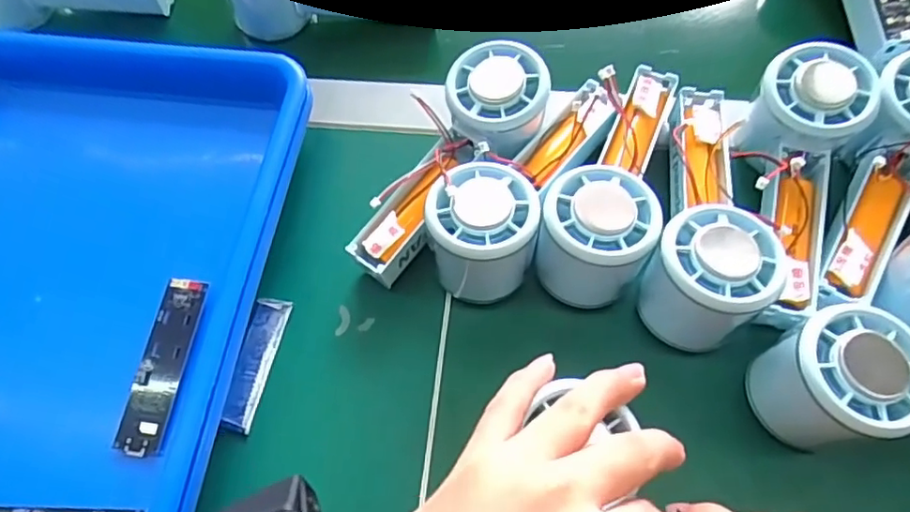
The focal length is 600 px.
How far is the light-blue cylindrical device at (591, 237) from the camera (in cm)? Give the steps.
Opposite edges: (598, 164), (598, 308)
Actual size ≈ 7.6 cm
Size in the image = 308 - 164 = 144 px
Depth = focal length * actual size / size in the image = 600 * 7.6 / 144 = 31.7 cm
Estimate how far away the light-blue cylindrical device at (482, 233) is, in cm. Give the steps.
Opposite edges: (482, 161), (482, 304)
Actual size ≈ 7.8 cm
Size in the image = 304 - 161 = 143 px
Depth = focal length * actual size / size in the image = 600 * 7.8 / 143 = 32.7 cm
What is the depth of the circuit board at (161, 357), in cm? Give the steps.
Opposite edges: (189, 279), (133, 457)
Actual size ≈ 9.8 cm
Size in the image = sqrt((189 - 133)^2 + (457 - 279)^2) = 187 px
Depth = focal length * actual size / size in the image = 600 * 9.8 / 187 = 31.4 cm
